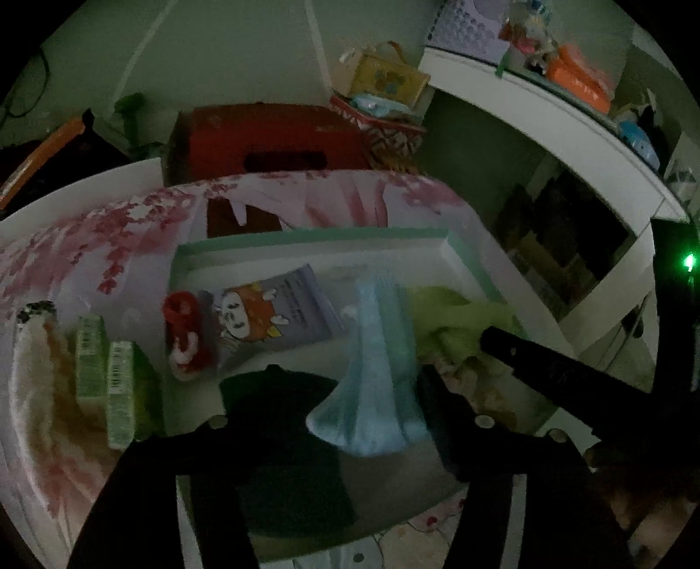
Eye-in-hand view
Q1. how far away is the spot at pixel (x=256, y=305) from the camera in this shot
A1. The spot at pixel (x=256, y=305) appears at a camera distance of 17.4 cm.

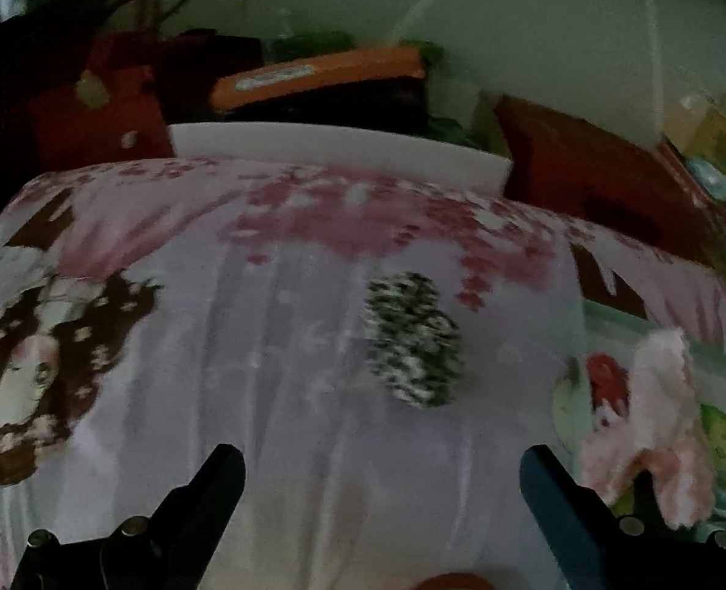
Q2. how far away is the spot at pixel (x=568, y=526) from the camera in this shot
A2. The spot at pixel (x=568, y=526) appears at a camera distance of 6.8 cm.

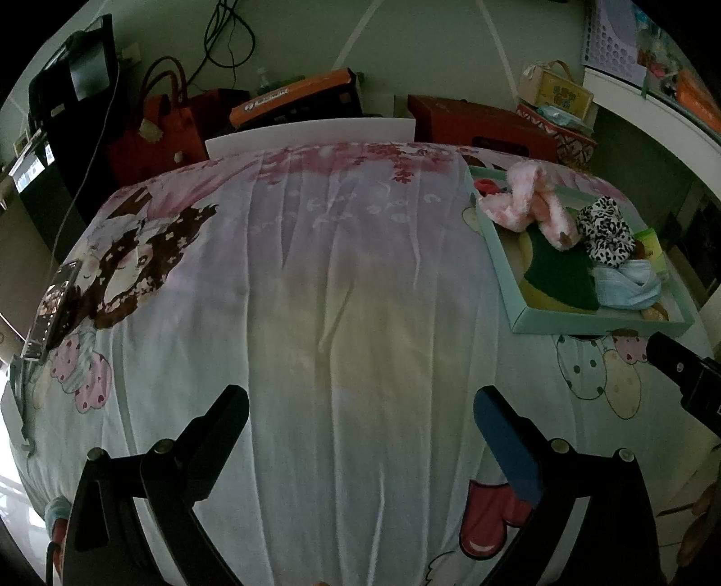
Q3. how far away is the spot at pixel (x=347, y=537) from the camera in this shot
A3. The spot at pixel (x=347, y=537) appears at a camera distance of 11.2 cm.

